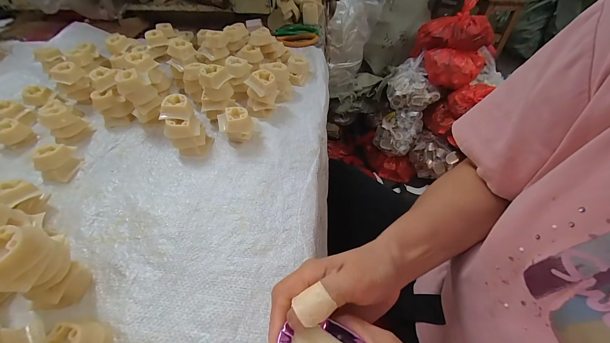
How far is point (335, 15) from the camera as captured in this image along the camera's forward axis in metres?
1.084

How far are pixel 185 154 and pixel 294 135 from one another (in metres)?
0.159

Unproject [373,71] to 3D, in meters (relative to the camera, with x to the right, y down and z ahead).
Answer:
(0.345, -0.509, 1.349)

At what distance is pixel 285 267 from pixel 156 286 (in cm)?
12.7

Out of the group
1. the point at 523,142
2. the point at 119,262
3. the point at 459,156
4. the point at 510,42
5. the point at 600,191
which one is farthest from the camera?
the point at 510,42

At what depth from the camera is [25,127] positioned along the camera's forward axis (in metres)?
0.391

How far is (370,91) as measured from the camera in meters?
1.227

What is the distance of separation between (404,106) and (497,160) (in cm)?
97.1

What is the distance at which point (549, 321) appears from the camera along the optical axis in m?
0.188

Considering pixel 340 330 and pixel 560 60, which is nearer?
pixel 340 330

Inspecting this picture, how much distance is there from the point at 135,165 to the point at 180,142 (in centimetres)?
7.3

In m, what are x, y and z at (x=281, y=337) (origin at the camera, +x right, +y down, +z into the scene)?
(-0.015, 0.107, 0.171)

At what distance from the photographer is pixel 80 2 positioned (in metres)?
0.606

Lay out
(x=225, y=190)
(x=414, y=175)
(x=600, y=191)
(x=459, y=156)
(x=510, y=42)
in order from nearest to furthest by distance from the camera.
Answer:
(x=600, y=191), (x=225, y=190), (x=459, y=156), (x=414, y=175), (x=510, y=42)

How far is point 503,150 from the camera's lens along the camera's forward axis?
25.1 centimetres

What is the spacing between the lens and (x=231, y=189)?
1.108 feet

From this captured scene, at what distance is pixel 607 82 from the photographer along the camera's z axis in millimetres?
177

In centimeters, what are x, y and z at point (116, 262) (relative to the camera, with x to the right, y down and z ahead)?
(-19.6, 9.4, 27.5)

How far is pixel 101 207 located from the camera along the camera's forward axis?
32.1 cm

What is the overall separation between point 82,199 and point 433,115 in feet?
3.898

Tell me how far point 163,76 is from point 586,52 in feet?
1.660

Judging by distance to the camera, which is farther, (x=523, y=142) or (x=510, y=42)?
(x=510, y=42)

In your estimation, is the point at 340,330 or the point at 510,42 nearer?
the point at 340,330
